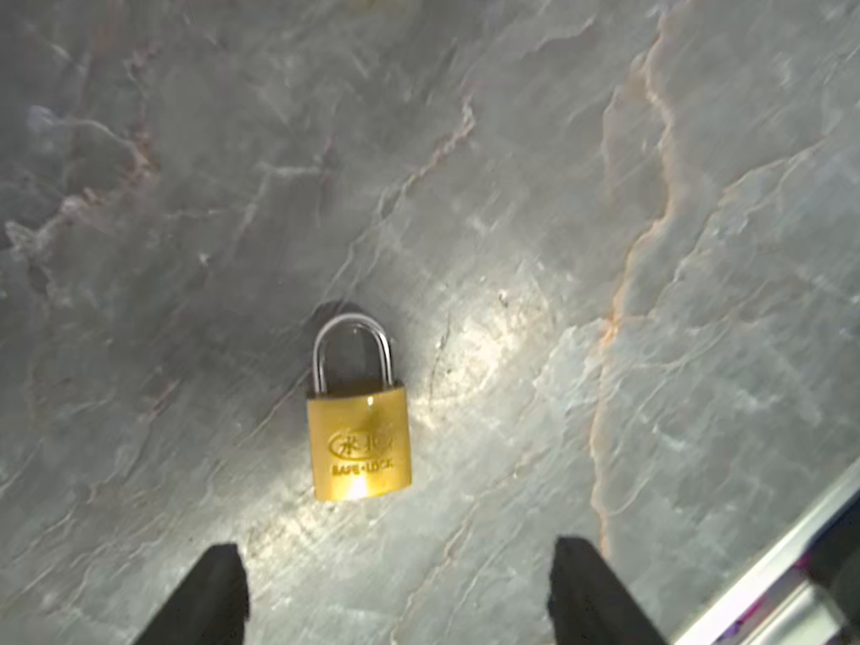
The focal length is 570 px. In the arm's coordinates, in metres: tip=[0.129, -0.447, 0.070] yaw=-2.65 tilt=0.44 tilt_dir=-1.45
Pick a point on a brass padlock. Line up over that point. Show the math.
Brass padlock: at (358, 425)
Going straight down, the gripper lands at: (352, 467)
Error right in the picture ~ 0.001 m
Error up in the picture ~ 0.010 m
Picture right, in the arm's axes = (cos(yaw), sin(yaw)) = (cos(-2.65), sin(-2.65)) = (-0.882, -0.472)
Picture up, in the arm's axes = (-sin(yaw), cos(yaw)) = (0.472, -0.882)
Move = error right * picture right + error up * picture up = 0.001 * (-0.882, -0.472) + 0.010 * (0.472, -0.882) = (0.004, -0.009) m
New position = tip + move = (0.129, -0.447) + (0.004, -0.009) = (0.133, -0.456) m
Length of the move = sqrt(0.004**2 + (-0.009)**2) = 0.010 m
Lined up already (within 0.02 m)? 0.010 < 0.02, so yes
